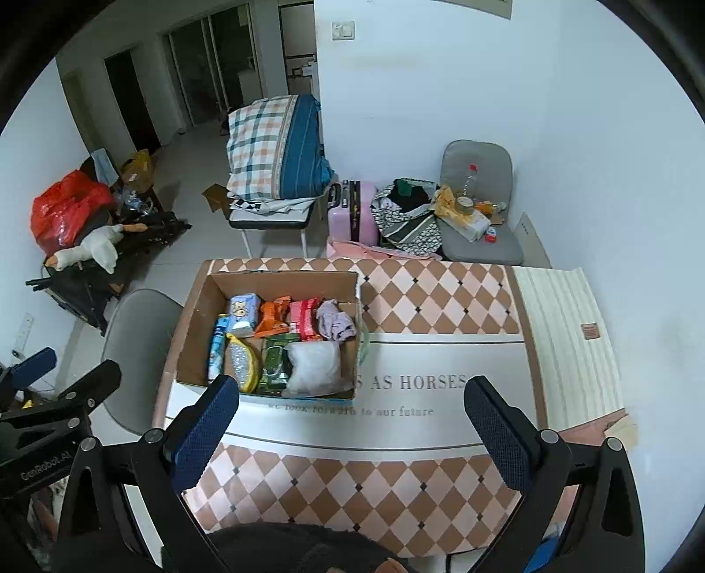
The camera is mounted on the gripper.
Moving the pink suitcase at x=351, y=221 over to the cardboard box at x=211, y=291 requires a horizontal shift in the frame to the left.
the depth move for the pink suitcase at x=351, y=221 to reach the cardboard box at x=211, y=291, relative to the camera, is closer
